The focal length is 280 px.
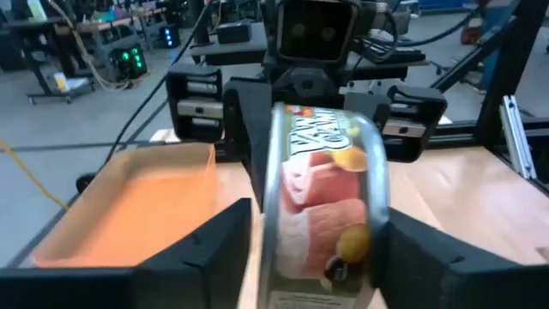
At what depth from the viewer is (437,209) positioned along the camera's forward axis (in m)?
0.423

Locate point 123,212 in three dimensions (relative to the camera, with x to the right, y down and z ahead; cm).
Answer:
(-26.1, 9.3, 46.9)

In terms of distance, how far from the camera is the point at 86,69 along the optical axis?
150.45 inches

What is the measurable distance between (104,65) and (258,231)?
441.6cm

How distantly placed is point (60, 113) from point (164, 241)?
3746 mm

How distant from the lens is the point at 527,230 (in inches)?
14.88

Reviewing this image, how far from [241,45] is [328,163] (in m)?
0.934

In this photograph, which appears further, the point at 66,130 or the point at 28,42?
the point at 28,42

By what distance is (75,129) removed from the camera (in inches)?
111.36

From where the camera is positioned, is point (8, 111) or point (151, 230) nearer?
point (151, 230)

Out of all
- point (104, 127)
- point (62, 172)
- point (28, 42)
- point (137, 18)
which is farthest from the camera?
point (137, 18)

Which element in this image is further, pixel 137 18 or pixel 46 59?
pixel 137 18

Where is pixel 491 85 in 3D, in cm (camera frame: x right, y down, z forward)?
(40.0, -13.4, 51.3)

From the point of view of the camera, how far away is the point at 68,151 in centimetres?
245.0

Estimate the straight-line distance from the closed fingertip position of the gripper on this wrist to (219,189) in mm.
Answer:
415

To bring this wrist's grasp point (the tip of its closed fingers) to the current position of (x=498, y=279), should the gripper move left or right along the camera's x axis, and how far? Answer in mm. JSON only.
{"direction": "right", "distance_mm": 26}

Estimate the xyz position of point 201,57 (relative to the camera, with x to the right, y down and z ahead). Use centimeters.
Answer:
(-25.9, -34.1, 94.9)

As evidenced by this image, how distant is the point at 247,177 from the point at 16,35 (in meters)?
4.319

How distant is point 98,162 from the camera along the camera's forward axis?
7.364 ft

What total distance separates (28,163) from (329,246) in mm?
3057

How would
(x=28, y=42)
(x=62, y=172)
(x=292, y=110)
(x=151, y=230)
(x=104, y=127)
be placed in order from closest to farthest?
(x=292, y=110) → (x=151, y=230) → (x=62, y=172) → (x=104, y=127) → (x=28, y=42)

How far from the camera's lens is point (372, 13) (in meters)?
0.168

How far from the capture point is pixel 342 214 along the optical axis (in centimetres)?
8.1

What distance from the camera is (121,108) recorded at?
3233mm

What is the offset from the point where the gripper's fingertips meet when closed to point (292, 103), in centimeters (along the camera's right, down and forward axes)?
(0.0, -5.5, 7.6)

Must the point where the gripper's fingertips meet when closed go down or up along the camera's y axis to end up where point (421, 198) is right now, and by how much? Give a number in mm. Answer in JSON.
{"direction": "down", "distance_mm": 47}

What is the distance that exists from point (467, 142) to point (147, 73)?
181.87 inches
